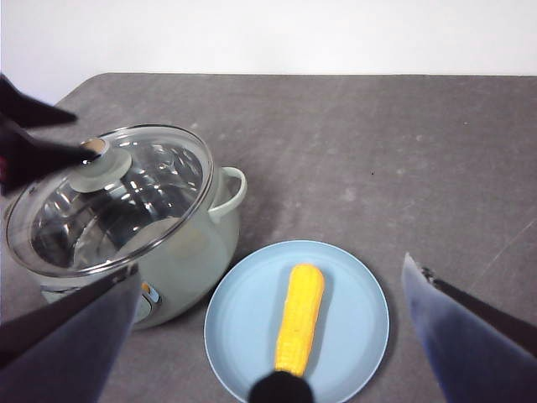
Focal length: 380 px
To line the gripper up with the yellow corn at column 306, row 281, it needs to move 1.4 in right.
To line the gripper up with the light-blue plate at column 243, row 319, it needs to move 1.4 in left.
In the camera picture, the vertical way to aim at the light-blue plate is down.
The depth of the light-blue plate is 17.3 in.
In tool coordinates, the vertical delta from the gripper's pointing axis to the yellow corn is 6.4 in down.
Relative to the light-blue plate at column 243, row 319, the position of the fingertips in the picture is higher.
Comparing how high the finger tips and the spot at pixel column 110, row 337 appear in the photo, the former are higher.
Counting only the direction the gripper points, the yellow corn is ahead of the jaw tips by 9.5 in.
